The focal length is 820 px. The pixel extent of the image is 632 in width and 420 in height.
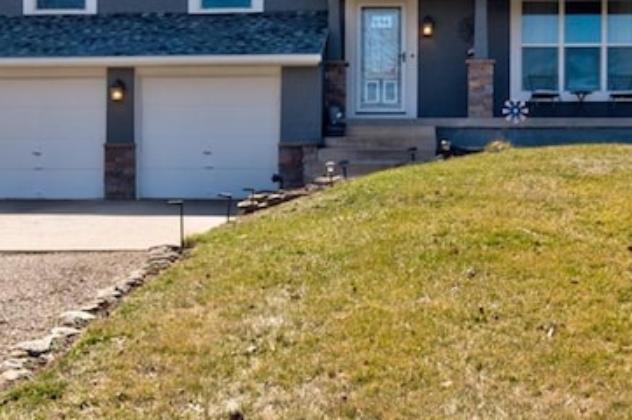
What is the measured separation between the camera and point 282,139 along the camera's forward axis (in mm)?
13468

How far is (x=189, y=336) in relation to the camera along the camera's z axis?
15.2ft

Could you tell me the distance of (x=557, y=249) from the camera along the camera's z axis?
5.63m

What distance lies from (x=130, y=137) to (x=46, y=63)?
1.78 m

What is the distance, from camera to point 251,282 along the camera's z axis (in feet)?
18.5

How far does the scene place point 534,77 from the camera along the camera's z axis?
45.2 feet

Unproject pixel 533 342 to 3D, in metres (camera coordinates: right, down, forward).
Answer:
(1.11, 0.67, 4.22)

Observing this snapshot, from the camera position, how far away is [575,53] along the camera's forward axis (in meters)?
13.7

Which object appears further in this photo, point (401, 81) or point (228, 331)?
point (401, 81)

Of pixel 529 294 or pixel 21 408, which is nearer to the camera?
pixel 21 408

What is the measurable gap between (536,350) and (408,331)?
2.23ft

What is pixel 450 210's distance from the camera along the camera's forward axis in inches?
268

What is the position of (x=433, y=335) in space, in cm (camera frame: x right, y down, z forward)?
(62, 66, 437)

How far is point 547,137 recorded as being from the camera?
12.6 metres

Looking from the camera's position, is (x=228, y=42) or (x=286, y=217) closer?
(x=286, y=217)

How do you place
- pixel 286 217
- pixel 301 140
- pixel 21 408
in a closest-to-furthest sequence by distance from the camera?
1. pixel 21 408
2. pixel 286 217
3. pixel 301 140

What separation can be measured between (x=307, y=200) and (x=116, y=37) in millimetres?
6835

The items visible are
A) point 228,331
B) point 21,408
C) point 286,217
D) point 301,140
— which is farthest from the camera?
point 301,140

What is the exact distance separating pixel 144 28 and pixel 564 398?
11.9 meters

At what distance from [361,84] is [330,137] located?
131cm

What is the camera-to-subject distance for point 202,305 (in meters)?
5.28

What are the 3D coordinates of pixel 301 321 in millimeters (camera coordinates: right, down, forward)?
(-78, 629, 4741)

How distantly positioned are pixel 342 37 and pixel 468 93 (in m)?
2.32
